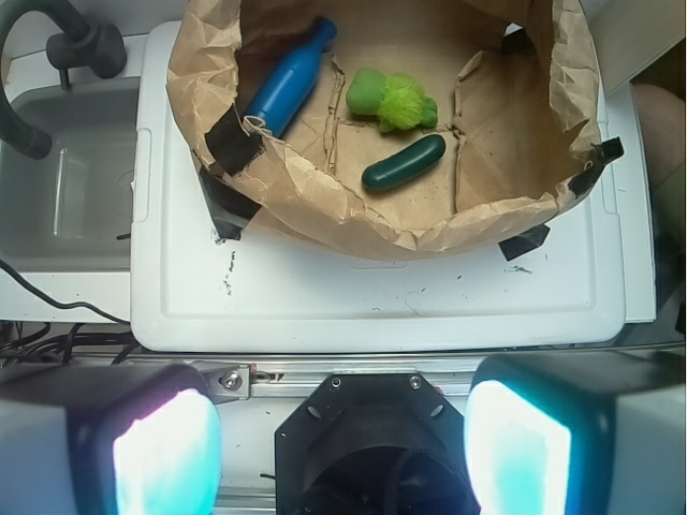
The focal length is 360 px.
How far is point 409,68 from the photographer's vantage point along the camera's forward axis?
0.297 m

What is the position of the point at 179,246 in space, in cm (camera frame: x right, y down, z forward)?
(-12.2, -1.4, 29.2)

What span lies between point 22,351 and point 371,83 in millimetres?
380

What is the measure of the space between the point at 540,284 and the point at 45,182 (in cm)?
45.4

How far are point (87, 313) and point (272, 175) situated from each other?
234mm

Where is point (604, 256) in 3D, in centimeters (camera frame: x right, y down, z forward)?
(23.5, -0.5, 28.4)

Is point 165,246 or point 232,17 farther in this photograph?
point 165,246

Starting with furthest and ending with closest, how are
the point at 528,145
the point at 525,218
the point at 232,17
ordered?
the point at 528,145 > the point at 232,17 > the point at 525,218

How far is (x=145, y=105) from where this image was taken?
302mm

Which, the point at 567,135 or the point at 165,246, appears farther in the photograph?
the point at 165,246

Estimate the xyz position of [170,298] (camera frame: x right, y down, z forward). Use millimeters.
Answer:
(-129, 30, 289)

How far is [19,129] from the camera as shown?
0.228m

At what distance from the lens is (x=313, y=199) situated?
0.559 feet

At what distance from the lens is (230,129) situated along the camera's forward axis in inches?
6.78

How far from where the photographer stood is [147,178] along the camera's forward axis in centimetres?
29.6

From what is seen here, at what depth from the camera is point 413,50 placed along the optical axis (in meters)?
0.296

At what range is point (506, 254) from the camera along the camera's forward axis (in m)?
0.284

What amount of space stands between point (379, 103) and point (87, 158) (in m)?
0.272

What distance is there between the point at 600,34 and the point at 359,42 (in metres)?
0.212

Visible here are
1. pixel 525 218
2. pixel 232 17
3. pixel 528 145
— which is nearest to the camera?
pixel 525 218

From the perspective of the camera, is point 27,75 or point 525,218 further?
point 27,75

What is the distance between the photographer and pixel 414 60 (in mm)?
297

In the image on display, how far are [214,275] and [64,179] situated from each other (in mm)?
182
